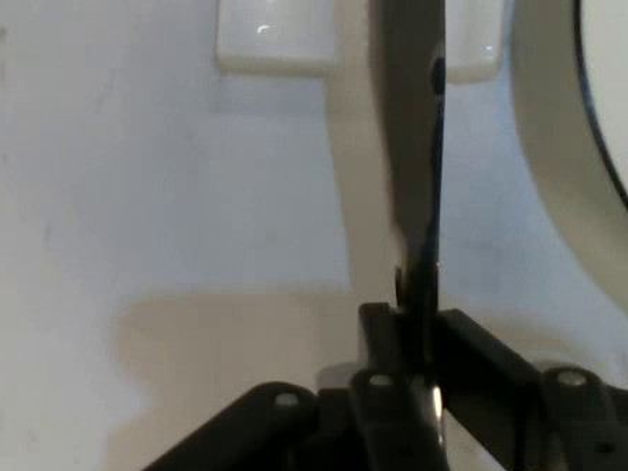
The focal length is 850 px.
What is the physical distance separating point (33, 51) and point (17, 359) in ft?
0.299

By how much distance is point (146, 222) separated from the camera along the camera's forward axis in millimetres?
244

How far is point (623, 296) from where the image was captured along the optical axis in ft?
0.743

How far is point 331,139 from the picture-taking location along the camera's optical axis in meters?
0.235

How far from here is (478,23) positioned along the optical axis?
215mm

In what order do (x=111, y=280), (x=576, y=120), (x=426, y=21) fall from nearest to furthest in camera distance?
1. (x=426, y=21)
2. (x=576, y=120)
3. (x=111, y=280)

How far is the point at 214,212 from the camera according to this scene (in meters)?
0.241

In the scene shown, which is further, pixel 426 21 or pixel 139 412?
pixel 139 412

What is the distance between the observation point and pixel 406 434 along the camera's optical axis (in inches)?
4.53

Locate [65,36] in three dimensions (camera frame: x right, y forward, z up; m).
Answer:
(-0.072, 0.244, 0.058)

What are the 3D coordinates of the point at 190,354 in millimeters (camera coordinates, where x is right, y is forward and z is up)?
(-35, 244, -34)

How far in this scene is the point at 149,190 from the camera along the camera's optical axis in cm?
24.3

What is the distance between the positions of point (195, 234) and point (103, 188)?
1.20 inches

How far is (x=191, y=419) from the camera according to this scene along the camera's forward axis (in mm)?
245

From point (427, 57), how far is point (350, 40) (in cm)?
5.6

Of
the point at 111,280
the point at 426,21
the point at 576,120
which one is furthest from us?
the point at 111,280

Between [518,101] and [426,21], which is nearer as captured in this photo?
[426,21]

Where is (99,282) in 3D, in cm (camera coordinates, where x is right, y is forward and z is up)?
(-6.2, 24.7, -1.4)

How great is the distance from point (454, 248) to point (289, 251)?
4.5 centimetres

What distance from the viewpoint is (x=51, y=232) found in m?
0.248

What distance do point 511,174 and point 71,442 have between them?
0.480 ft

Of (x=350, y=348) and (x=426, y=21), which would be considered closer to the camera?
(x=426, y=21)

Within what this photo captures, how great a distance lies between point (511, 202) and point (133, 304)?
0.109m
